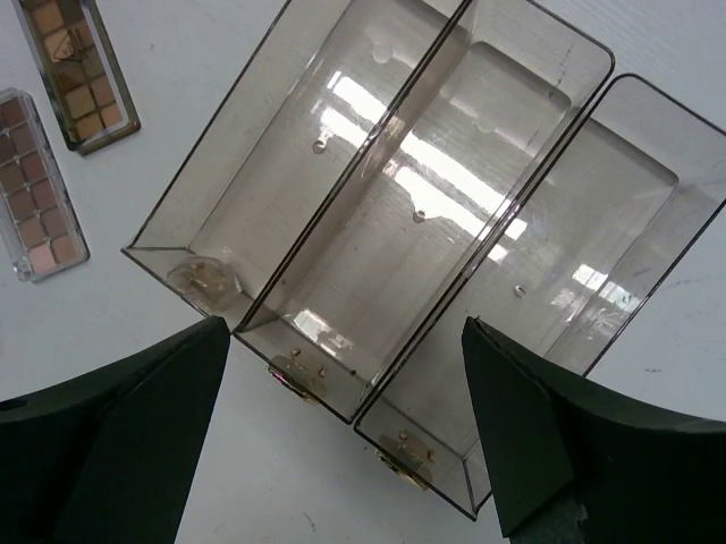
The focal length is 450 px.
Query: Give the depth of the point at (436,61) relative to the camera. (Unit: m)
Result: about 0.238 metres
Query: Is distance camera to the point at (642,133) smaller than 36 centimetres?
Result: yep
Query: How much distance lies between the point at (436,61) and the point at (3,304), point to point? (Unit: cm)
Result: about 34.8 centimetres
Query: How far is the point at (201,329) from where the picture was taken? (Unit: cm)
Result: about 13.0 centimetres
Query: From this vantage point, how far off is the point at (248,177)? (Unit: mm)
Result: about 296 millimetres
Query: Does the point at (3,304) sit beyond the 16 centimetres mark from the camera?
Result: yep
